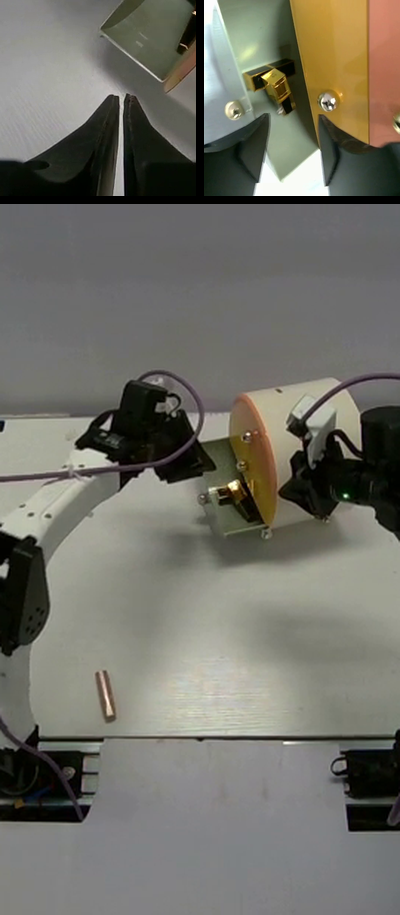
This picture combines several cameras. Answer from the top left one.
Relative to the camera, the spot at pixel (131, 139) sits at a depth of 9.7 cm.
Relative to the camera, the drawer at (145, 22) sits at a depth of 38.4 cm.
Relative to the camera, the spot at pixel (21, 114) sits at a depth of 40.5 cm.
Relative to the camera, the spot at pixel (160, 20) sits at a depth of 38.5 cm.
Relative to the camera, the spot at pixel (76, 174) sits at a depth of 7.1 cm.
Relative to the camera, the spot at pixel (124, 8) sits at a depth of 35.2 cm.
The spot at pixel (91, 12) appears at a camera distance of 41.3 cm.
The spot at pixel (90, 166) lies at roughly 7.8 cm from the camera.
